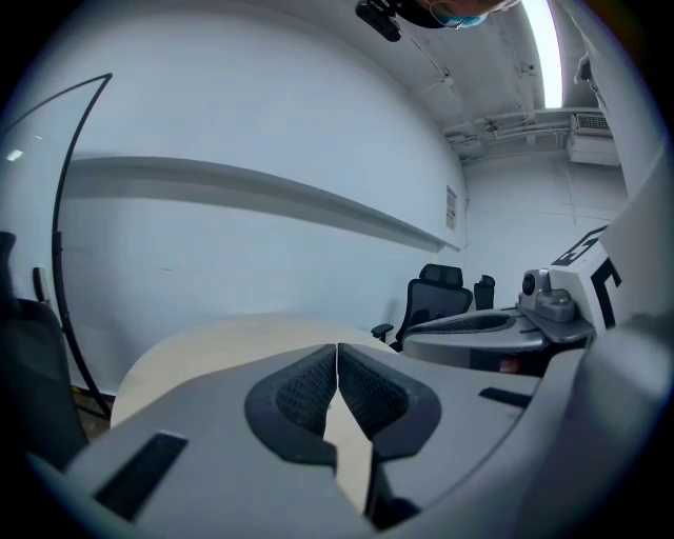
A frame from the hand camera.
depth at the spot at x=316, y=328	31.4 inches
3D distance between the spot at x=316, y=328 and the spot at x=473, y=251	107.0 inches
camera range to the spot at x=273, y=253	34.7 inches
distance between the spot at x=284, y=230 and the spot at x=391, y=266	39.5 inches
